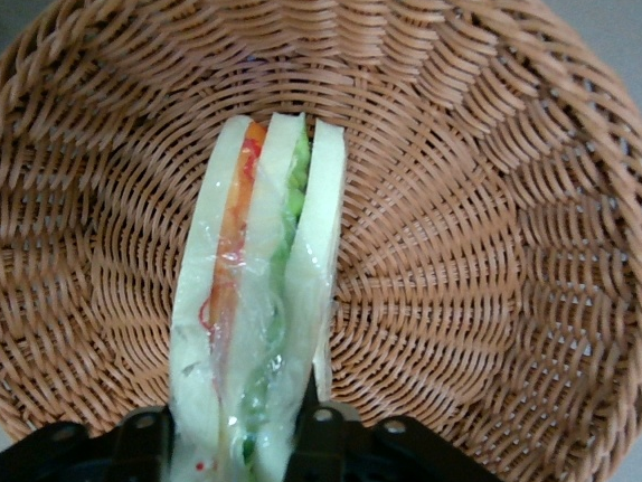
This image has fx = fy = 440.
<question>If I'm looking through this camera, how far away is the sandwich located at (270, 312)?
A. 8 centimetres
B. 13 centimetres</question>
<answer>B</answer>
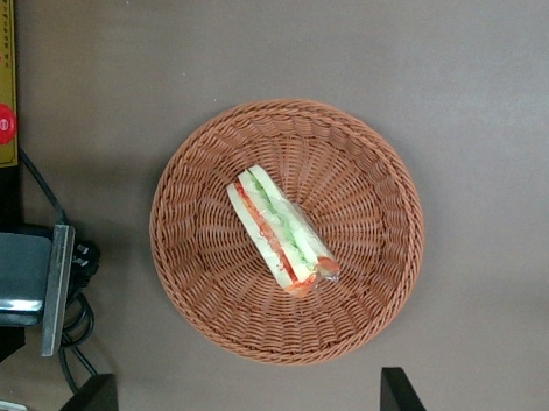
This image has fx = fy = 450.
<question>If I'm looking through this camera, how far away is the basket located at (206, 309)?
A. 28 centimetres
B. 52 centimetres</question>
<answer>B</answer>
